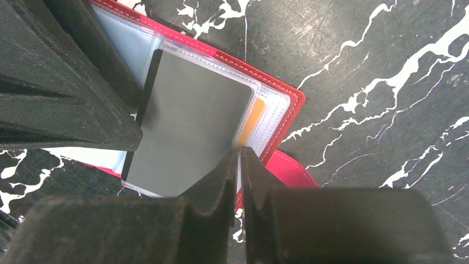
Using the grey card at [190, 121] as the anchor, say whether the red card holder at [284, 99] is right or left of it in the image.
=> right
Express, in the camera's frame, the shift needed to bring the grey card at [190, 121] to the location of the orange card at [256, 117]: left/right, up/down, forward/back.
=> 1.4 inches right, then 0.1 inches up, then 0.2 inches forward
